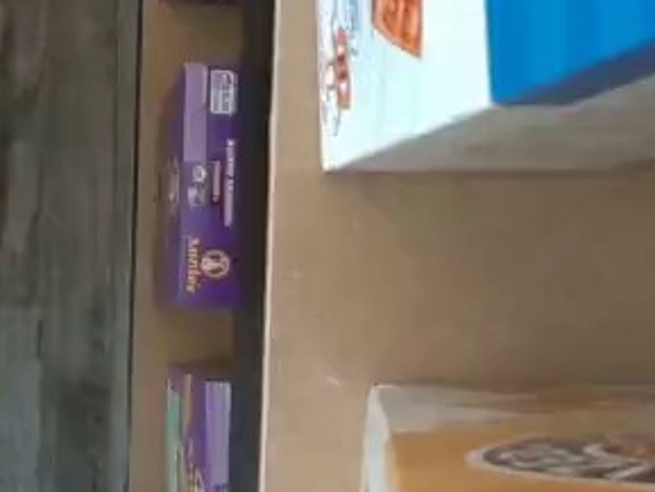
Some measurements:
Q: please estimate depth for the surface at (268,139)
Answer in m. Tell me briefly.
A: It's 0.339 m away.
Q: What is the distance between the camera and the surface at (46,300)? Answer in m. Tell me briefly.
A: It's 1.020 m away.
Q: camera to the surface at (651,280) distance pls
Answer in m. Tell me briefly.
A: I'd estimate 0.338 m.
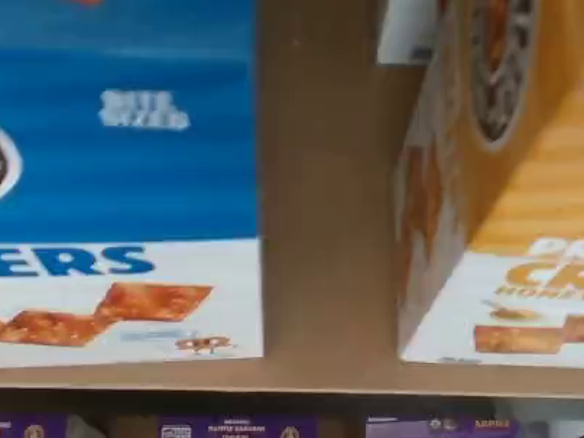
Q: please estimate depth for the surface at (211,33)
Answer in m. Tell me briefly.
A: It's 0.126 m away.
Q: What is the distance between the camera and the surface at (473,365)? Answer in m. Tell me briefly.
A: It's 0.318 m away.
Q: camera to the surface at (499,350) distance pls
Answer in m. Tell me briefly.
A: I'd estimate 0.293 m.
